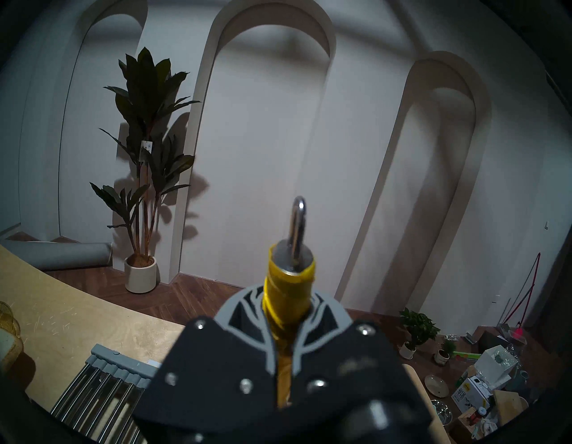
I want to know how far the spot at [253, 135] is from the camera. [feet] Answer in JSON.
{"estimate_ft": 5.0}
Estimate the distance between the camera and the spot at [320, 189]. [feet] Answer in JSON.
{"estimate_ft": 4.7}
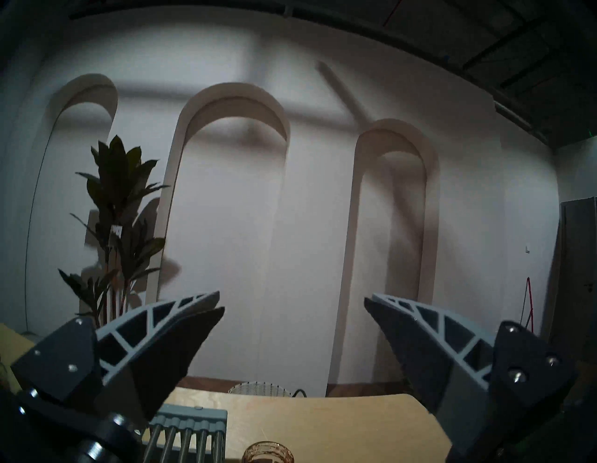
I want to know how far the spot at [268, 323] is from the camera. [feet] Answer in JSON.
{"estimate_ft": 4.8}
Estimate the distance between the camera and the spot at [491, 282]. [feet] Answer in JSON.
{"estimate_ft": 5.8}
